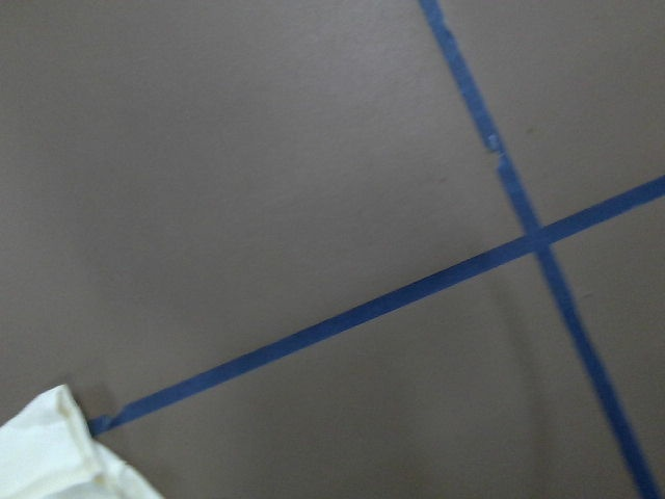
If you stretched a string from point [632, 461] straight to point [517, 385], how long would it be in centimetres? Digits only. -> 6.8
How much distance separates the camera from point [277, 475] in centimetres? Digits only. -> 27.2
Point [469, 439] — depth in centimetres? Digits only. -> 26.1
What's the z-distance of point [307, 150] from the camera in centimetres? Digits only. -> 28.7
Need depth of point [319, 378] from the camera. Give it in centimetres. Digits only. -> 27.4
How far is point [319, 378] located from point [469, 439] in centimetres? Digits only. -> 8.8
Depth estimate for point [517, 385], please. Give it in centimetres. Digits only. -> 26.0
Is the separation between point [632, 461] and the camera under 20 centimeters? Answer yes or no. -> No.
